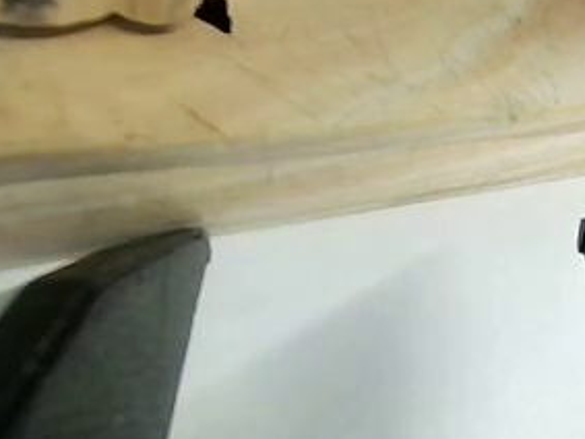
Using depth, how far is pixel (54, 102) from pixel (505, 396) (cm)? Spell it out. nine centimetres
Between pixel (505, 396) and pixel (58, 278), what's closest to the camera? pixel (58, 278)
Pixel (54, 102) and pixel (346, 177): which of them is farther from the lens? pixel (346, 177)
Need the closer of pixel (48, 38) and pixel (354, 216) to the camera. pixel (48, 38)
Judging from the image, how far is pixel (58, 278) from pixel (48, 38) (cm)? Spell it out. three centimetres
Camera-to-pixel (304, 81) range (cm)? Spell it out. ten centimetres
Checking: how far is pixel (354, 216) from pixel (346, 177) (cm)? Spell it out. two centimetres
